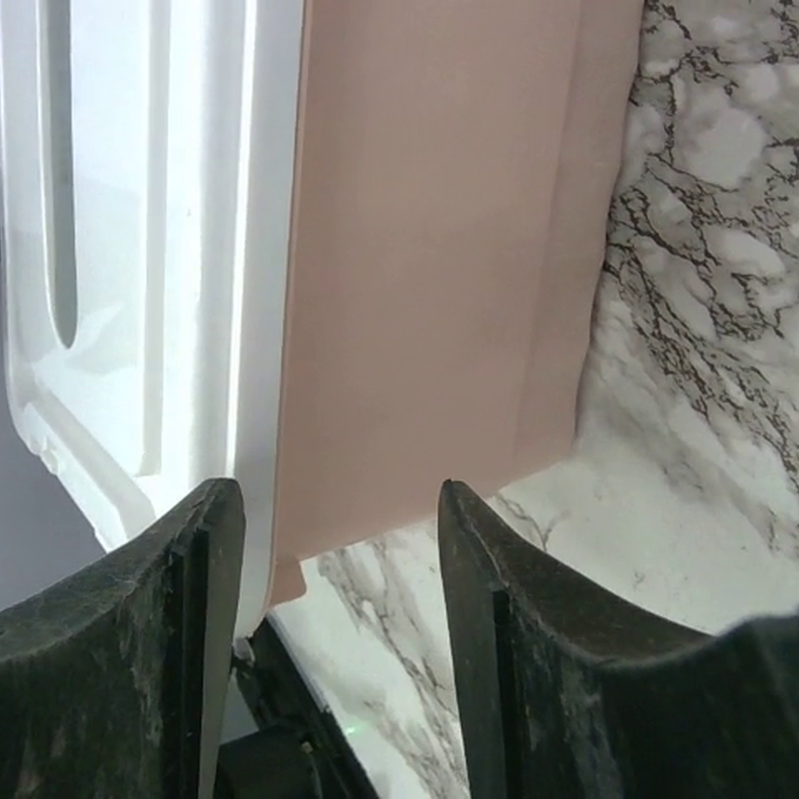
Q1. Determine the axial distance between the fingertips and the white lid.
(A) 0.032 m (B) 0.067 m
A1. (B) 0.067 m

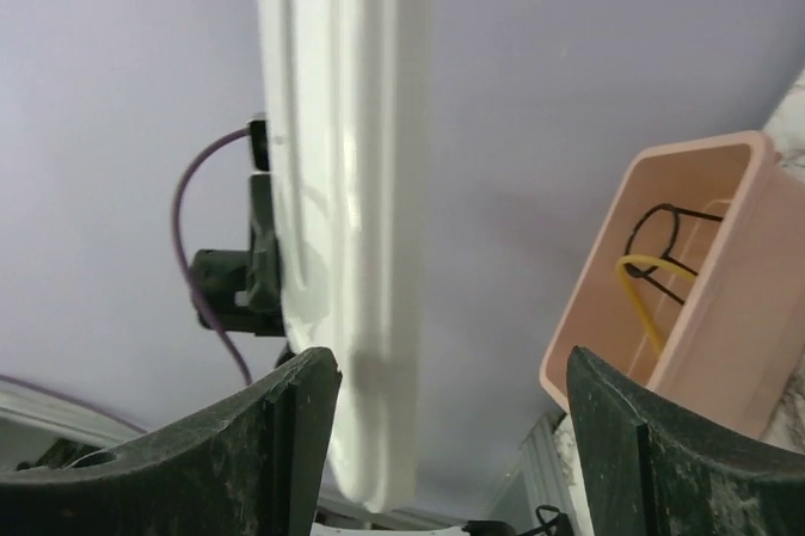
Q2. Determine the axial distance between the fingertips and the white lid. (Unit: m)
A2. 0.016 m.

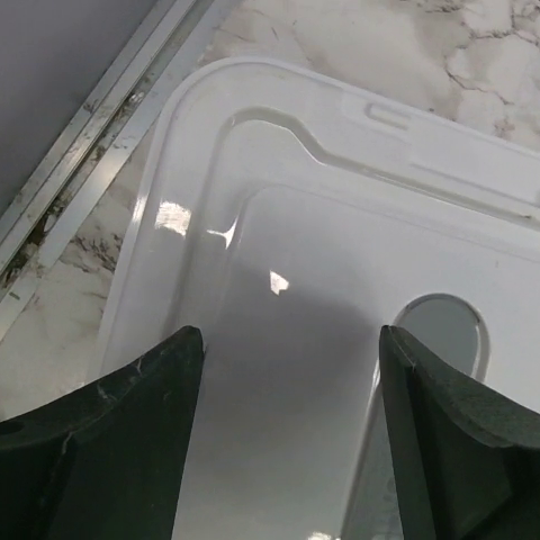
Q3. Determine the axial distance between the fingertips and the white lid.
(A) 0.060 m (B) 0.025 m (C) 0.039 m
A3. (C) 0.039 m

